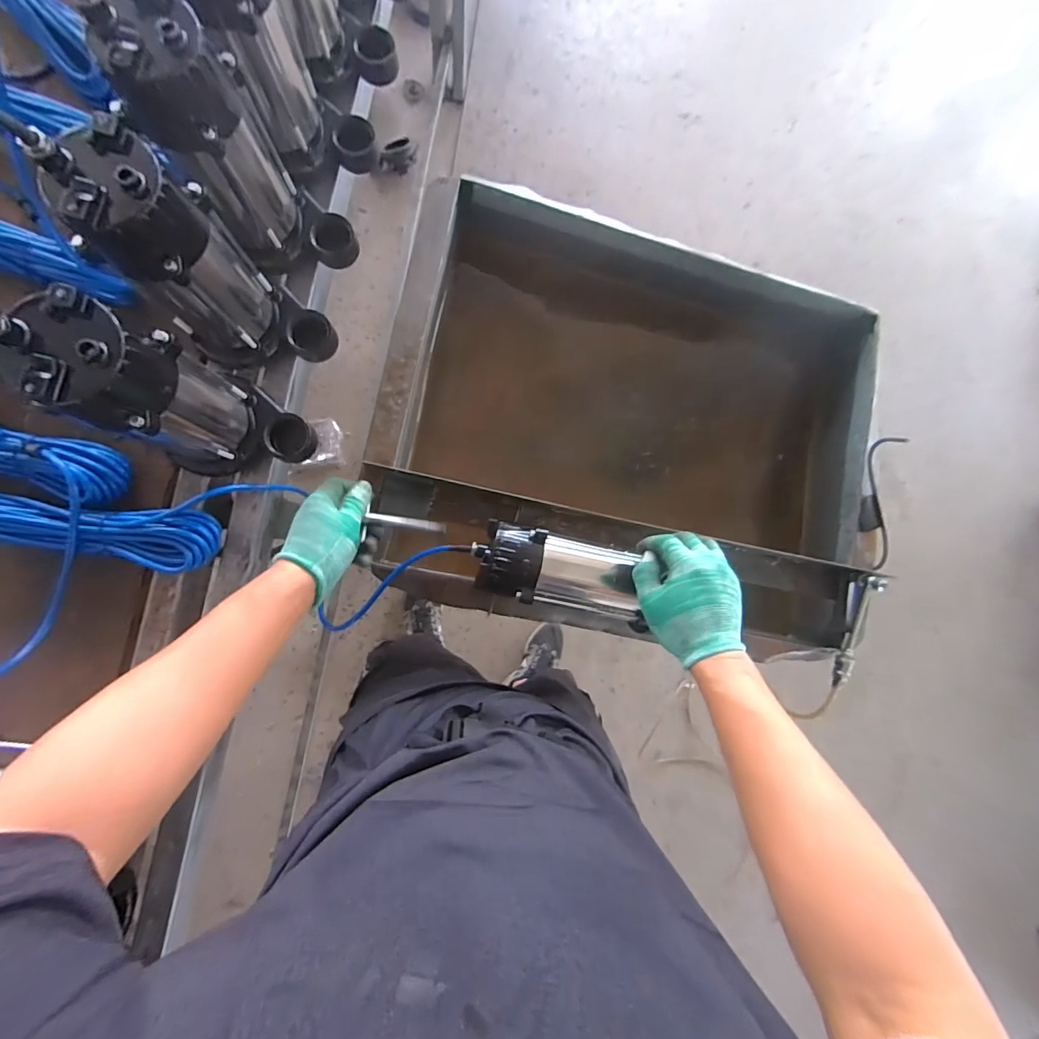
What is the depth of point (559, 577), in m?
0.507
